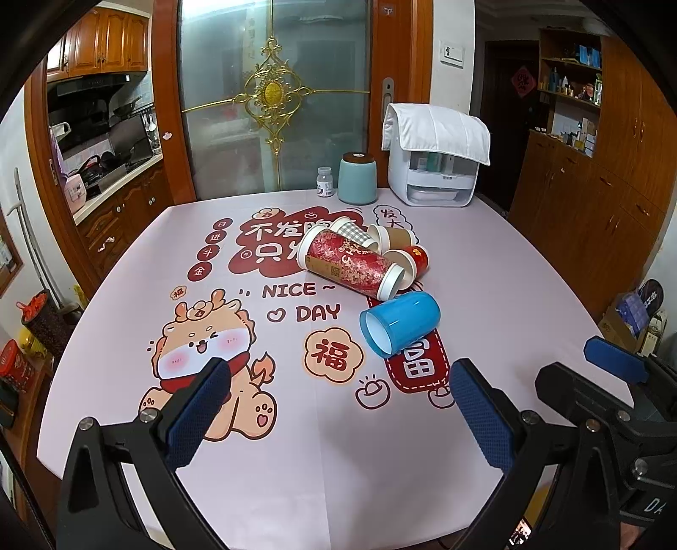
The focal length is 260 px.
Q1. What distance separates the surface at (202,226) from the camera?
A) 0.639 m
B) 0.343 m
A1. A

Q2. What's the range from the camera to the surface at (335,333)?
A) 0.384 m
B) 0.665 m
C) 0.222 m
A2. A

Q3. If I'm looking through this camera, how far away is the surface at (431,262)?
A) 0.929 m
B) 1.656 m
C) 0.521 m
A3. C

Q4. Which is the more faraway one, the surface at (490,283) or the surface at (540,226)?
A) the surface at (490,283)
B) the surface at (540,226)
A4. B

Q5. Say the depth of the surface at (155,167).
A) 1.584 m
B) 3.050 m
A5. A

